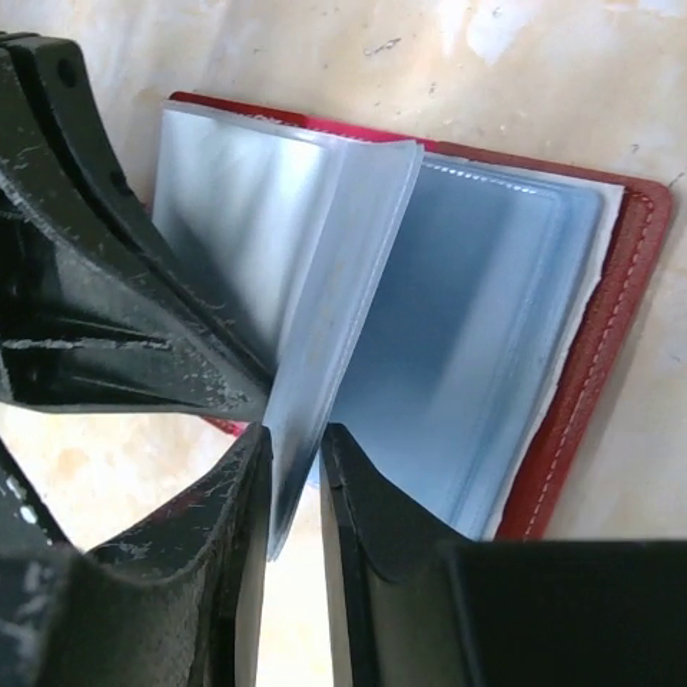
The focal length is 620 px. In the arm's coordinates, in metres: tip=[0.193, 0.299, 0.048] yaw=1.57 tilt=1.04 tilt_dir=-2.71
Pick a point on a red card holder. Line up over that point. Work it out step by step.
Red card holder: pixel (640, 232)
Going straight down, the gripper lands at: (297, 432)
Error right in the image ~ 0.071 m
Error up in the image ~ 0.045 m
Image right, in the arm's axes = (cos(yaw), sin(yaw)) = (cos(1.57), sin(1.57)) = (0.001, 1.000)
Image up, in the arm's axes = (-sin(yaw), cos(yaw)) = (-1.000, 0.001)
Move = error right * image right + error up * image up = 0.071 * (0.001, 1.000) + 0.045 * (-1.000, 0.001) = (-0.045, 0.071) m
Target = tip + move = (0.193, 0.299) + (-0.045, 0.071) = (0.148, 0.370) m
Length of the move = sqrt((-0.045)**2 + 0.071**2) = 0.084 m
Lined up to begin with (within 0.02 m)? 0.084 >= 0.02, so no
